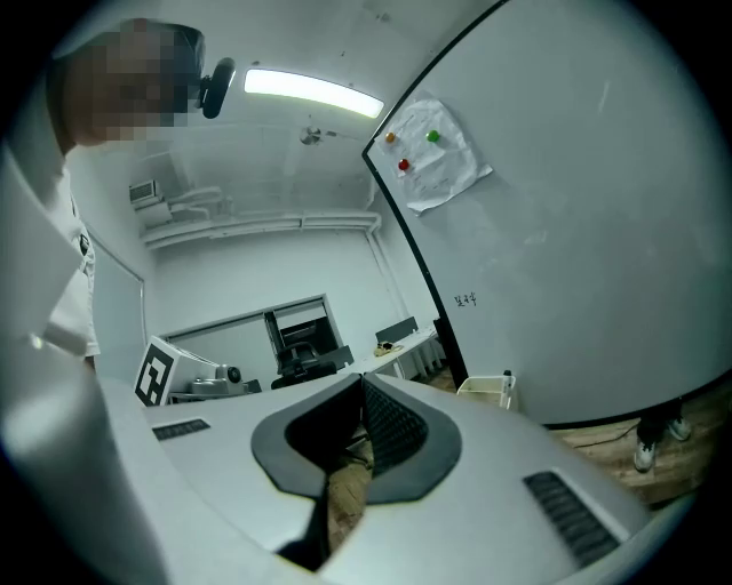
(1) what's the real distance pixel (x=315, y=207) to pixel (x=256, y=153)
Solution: Approx. 1.26 m.
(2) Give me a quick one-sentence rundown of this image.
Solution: A fisheye view of a white-walled office or lab, with a grey and black gripper in front, a person with a blurred face on the left, a large board on the right, and desks and a chair in the back.
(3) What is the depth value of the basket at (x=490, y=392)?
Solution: Approx. 0.28 m.
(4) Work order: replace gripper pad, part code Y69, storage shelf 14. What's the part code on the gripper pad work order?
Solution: The part code is Y69.
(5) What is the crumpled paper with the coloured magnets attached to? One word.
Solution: Whiteboard
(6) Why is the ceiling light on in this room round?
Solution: It isn't round; it's a long strip.
